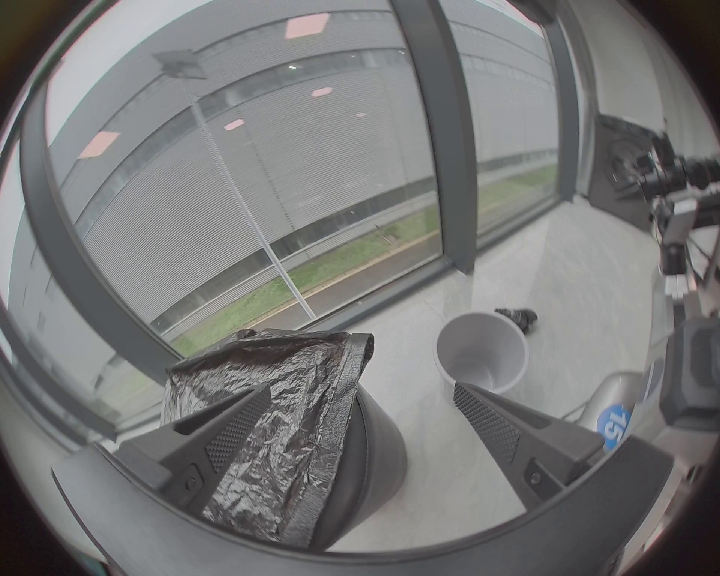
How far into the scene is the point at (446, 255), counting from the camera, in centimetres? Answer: 96
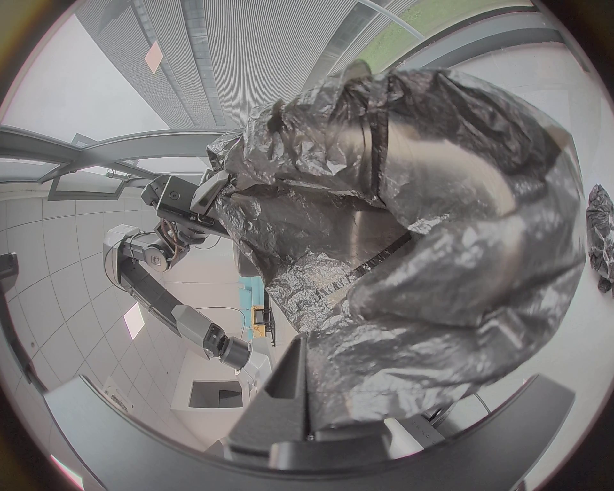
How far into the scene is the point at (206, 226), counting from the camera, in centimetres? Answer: 18
